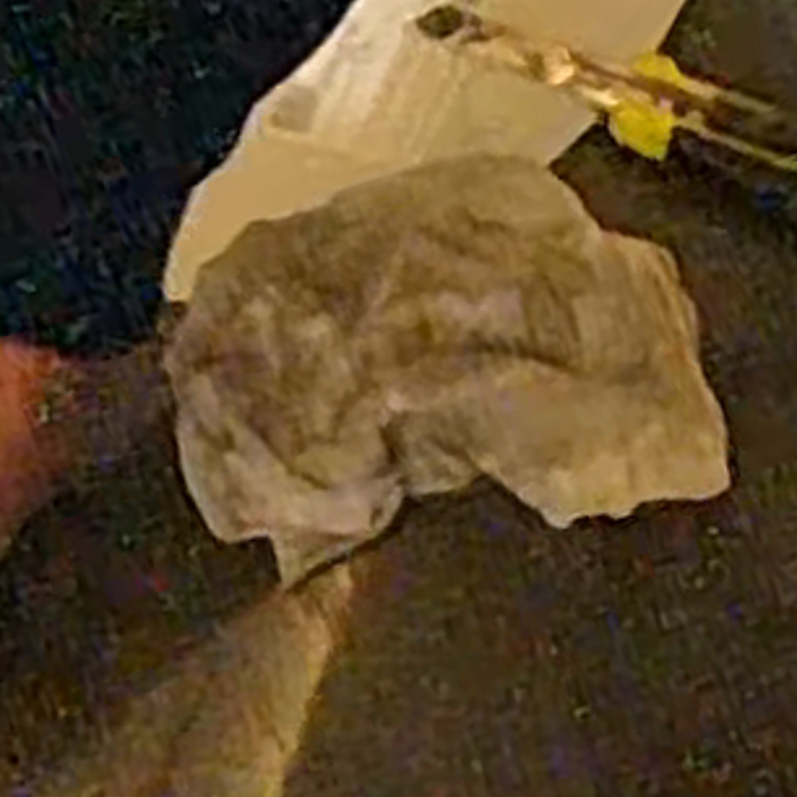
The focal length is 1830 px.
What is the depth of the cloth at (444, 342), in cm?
54.5
